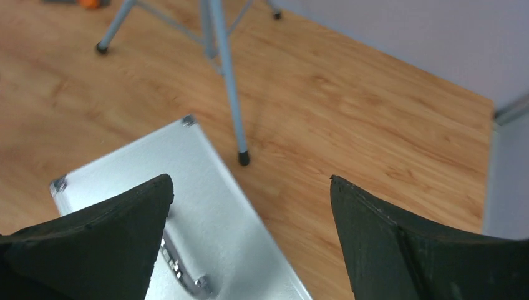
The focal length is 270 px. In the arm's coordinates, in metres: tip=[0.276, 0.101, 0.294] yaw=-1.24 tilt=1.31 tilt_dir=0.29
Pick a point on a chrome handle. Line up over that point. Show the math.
Chrome handle: pixel (197, 287)
Where the gripper would land: (240, 219)
Offset right in the image ≈ -0.035 m
Offset up in the image ≈ -0.059 m
Image right, in the arm's axes = (cos(yaw), sin(yaw)) = (cos(-1.24), sin(-1.24)) = (0.325, -0.946)
Image up, in the arm's axes = (-sin(yaw), cos(yaw)) = (0.946, 0.325)
Move = offset right × image right + offset up × image up = -0.035 × (0.325, -0.946) + (-0.059) × (0.946, 0.325) = (-0.067, 0.014) m
Target = tip + move = (0.276, 0.101) + (-0.067, 0.014) = (0.209, 0.115) m
Distance to move = √((-0.067)² + 0.014²) = 0.068 m
Lined up before moving (within 0.02 m)? 0.068 ≥ 0.02, so no
